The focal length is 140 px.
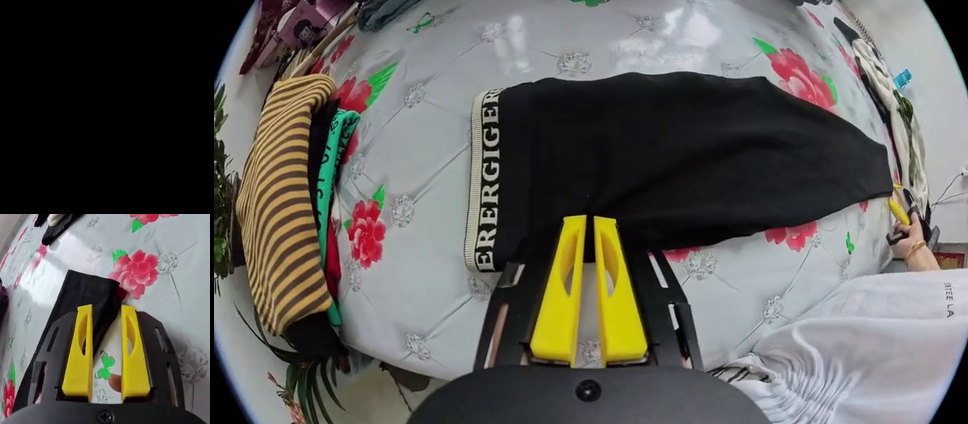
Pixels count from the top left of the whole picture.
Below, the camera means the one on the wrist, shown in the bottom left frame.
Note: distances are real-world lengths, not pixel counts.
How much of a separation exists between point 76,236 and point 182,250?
0.829ft

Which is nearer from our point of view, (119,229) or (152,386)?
(152,386)

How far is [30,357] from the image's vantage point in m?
0.28

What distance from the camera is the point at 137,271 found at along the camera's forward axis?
17.4 centimetres

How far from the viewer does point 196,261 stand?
12.8cm

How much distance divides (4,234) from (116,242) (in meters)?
1.70

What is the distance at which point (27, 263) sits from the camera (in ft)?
1.57

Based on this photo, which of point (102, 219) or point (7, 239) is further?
point (7, 239)

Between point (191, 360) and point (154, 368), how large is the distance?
69 millimetres

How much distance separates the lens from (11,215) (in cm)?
107.1

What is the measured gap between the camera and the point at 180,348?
0.399 ft

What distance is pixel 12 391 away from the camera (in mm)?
311

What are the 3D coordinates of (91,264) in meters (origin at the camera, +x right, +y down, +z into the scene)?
(-0.024, -0.096, 0.232)

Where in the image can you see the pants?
(82, 298)

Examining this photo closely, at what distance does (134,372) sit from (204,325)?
92 mm

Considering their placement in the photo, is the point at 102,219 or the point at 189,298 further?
the point at 102,219

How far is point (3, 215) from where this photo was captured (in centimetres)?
100.6

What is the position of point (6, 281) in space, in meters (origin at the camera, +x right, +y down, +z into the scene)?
(-0.577, -0.212, 0.664)
